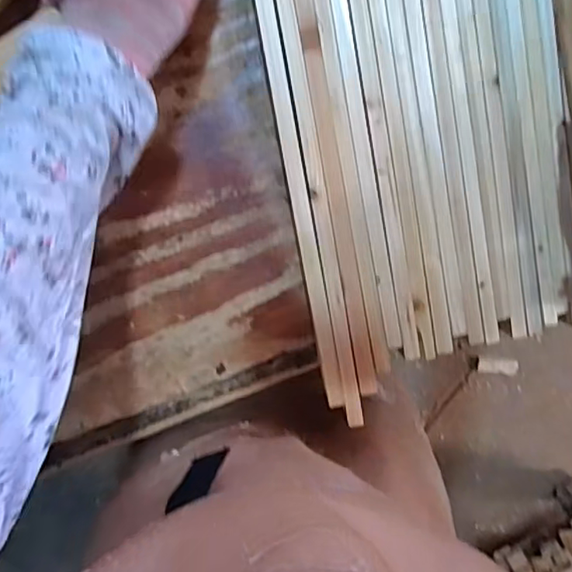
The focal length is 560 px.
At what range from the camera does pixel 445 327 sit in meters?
0.509

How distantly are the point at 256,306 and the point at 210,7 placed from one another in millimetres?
272

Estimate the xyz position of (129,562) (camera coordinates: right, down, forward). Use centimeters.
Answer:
(-6.8, 12.0, 26.2)

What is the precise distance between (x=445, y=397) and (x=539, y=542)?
337mm

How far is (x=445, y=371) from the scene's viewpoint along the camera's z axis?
1285mm

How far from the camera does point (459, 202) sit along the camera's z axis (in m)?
0.485

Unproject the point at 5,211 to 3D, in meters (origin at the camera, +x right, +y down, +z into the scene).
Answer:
(-0.146, -0.040, 0.296)

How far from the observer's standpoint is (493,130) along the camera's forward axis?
474 millimetres

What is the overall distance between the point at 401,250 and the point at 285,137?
142mm

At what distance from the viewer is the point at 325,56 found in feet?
1.473

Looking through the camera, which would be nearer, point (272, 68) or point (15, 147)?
point (15, 147)

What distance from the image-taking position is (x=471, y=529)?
1371 mm

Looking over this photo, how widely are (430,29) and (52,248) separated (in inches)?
13.64

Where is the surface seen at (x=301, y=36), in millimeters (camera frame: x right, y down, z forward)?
(13, -206, 444)

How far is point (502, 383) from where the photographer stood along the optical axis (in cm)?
132.7

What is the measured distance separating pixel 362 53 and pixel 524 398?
3.709ft

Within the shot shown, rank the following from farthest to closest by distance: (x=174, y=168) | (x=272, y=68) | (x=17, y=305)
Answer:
(x=174, y=168) → (x=272, y=68) → (x=17, y=305)

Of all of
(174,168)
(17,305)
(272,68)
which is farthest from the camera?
(174,168)

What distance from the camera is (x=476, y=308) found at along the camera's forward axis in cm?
51.0

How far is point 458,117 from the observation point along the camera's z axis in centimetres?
46.9

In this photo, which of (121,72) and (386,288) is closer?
(121,72)

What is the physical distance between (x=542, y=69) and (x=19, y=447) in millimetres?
479

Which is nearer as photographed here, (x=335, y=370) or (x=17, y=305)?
(x=17, y=305)
